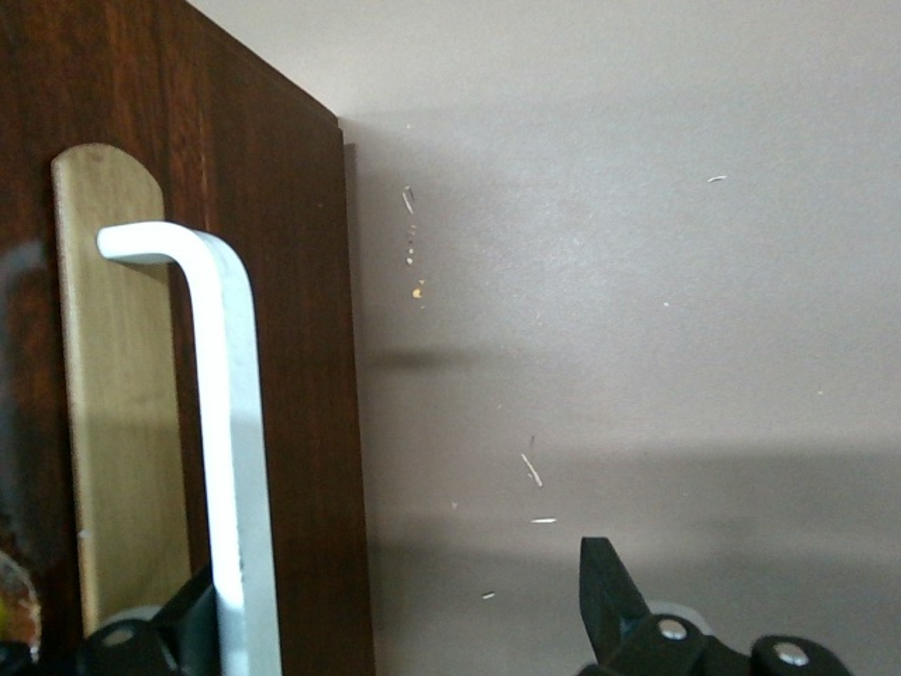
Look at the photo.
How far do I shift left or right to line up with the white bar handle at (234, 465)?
left 3.9 cm
